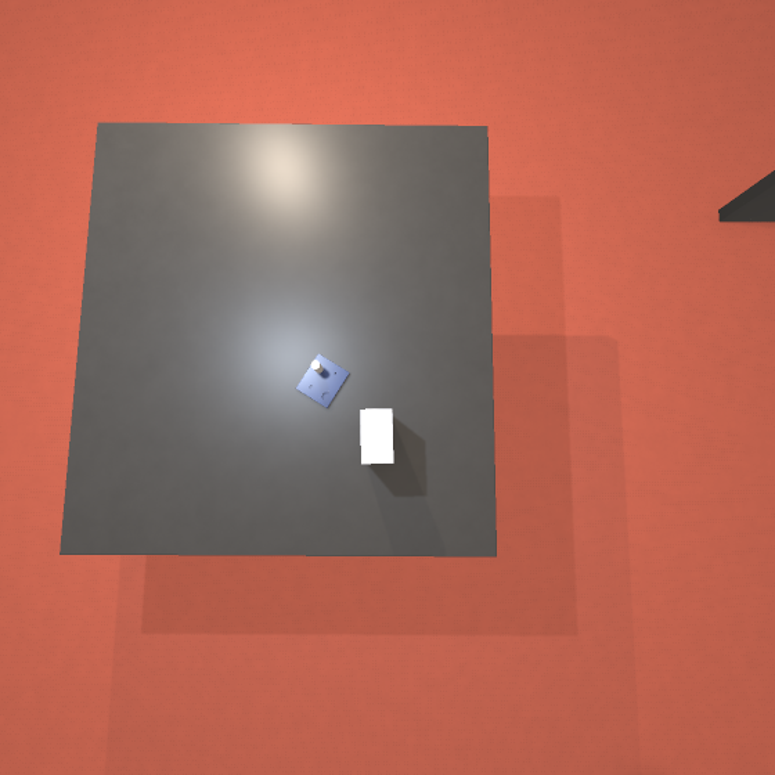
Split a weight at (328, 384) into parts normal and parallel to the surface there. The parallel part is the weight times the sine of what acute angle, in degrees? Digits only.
0
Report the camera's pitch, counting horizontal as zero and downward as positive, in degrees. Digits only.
83
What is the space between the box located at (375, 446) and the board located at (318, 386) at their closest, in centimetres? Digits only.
8.4
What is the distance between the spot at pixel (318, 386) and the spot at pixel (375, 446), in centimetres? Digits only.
26.4
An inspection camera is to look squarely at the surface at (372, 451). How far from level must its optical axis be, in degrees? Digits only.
90
